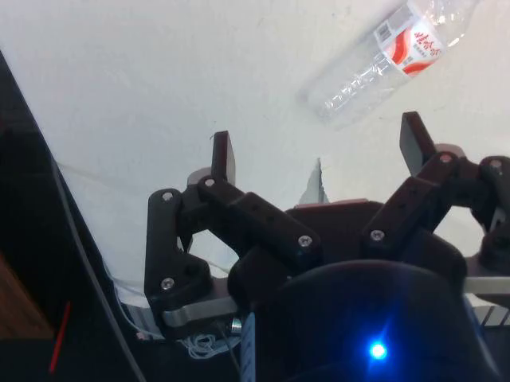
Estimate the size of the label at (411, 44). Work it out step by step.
True size ≈ 6.6 cm
Opposite edges: (389, 17), (429, 65)
Size in pixels = sqrt((429 - 389)^2 + (65 - 17)^2) = 62 px
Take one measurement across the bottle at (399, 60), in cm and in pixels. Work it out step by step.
True size ≈ 6.6 cm
Opposite edges: (374, 30), (413, 77)
Size in pixels = sqrt((413 - 374)^2 + (77 - 30)^2) = 61 px
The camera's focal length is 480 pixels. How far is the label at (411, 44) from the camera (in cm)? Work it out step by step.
Distance from the camera = focal length * true size / size in pixels = 480 * 6.6 / 62 = 51.1 cm
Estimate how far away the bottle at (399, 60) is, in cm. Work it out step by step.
Distance from the camera = focal length * true size / size in pixels = 480 * 6.6 / 61 = 51.9 cm
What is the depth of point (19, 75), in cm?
58.7
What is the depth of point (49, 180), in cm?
133.8
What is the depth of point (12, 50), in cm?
56.4
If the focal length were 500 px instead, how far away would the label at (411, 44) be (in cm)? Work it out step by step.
Distance from the camera = focal length * true size / size in pixels = 500 * 6.6 / 62 = 53.2 cm
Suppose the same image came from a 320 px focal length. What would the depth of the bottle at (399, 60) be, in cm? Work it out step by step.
Distance from the camera = focal length * true size / size in pixels = 320 * 6.6 / 61 = 34.6 cm
